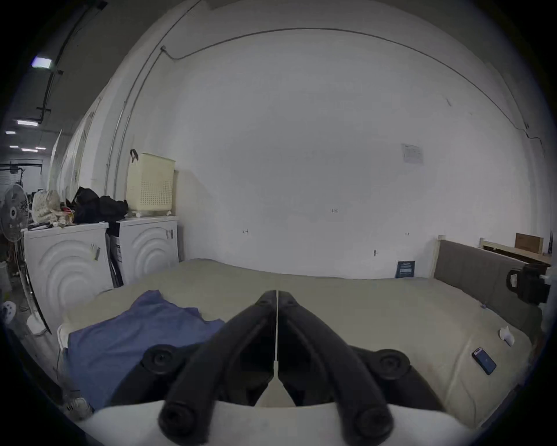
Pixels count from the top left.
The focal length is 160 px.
depth of the surface at [293, 285]:
94.0cm
depth at the surface at [271, 82]:
111.5cm
range to the surface at [393, 199]:
102.0cm
camera range to the surface at [399, 175]:
99.5cm
farthest of the surface at [154, 113] and the surface at [277, 204]:
The surface at [154, 113]
sensor-to-surface at [397, 185] distance:
100.6cm
measured distance the surface at [399, 175] to the surface at [393, 199]:
19.5cm
